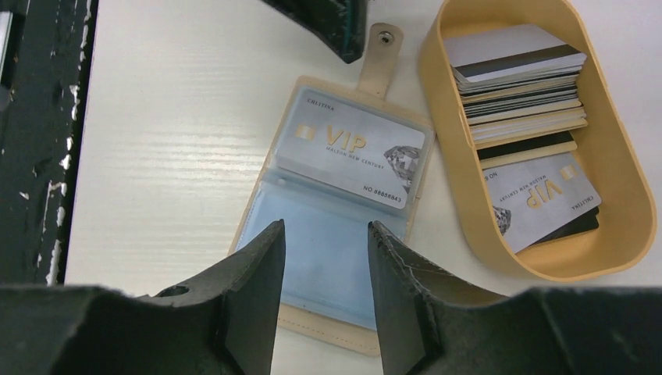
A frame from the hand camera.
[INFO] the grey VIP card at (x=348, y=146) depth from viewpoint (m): 0.219
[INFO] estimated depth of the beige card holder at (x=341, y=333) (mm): 200
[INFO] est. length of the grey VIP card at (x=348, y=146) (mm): 94
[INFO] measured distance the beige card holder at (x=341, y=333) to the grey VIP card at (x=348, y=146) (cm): 11.5
